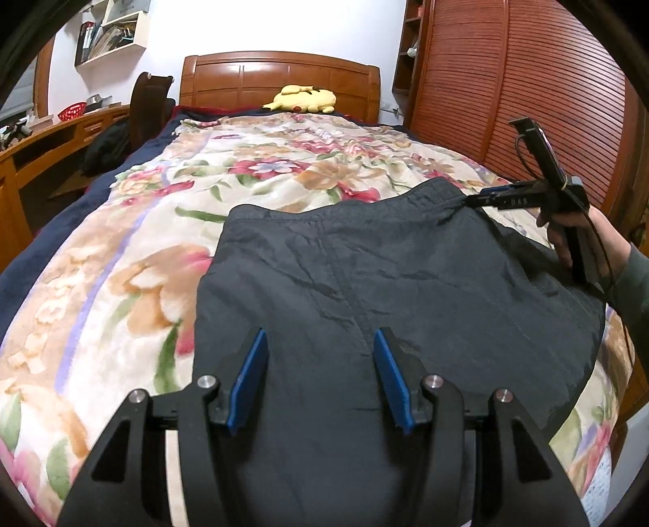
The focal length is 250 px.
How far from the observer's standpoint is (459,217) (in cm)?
26.1

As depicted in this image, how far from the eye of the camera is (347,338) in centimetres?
13.6

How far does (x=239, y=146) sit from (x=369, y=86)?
1.439 meters

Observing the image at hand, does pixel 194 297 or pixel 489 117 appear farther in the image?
pixel 489 117

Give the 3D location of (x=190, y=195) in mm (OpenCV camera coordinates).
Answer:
(-230, -130, 378)

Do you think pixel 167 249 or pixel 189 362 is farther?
pixel 167 249

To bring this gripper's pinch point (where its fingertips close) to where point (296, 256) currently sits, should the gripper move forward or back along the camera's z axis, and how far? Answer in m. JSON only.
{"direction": "forward", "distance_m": 0.068}

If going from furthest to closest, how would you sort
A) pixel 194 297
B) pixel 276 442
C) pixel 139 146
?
pixel 139 146 > pixel 194 297 > pixel 276 442

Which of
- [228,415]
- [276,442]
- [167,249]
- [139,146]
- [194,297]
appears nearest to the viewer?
[228,415]

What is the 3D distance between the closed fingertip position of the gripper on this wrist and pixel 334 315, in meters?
0.022

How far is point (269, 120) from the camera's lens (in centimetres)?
117.9

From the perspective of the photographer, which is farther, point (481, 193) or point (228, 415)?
point (481, 193)

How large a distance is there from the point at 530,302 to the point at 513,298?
2.0cm

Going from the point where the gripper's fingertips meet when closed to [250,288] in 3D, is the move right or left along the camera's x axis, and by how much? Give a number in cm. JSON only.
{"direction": "left", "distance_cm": 4.8}

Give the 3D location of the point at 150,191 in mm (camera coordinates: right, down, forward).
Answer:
(-345, -157, 396)

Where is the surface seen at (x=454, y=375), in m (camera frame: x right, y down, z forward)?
(0.074, 0.059, 0.116)

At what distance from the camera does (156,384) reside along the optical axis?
14.3 centimetres

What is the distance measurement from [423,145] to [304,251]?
3.499 ft

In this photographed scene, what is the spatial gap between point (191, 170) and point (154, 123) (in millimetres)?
885

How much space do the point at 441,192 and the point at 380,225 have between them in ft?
0.446

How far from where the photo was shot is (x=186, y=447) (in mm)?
44

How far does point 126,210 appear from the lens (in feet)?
1.078

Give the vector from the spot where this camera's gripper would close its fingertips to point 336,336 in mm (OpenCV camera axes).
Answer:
(8, 3, 6)

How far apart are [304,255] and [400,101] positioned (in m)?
2.125

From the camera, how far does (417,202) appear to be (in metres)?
0.290

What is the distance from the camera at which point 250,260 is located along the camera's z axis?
0.191 metres

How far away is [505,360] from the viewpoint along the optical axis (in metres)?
0.119
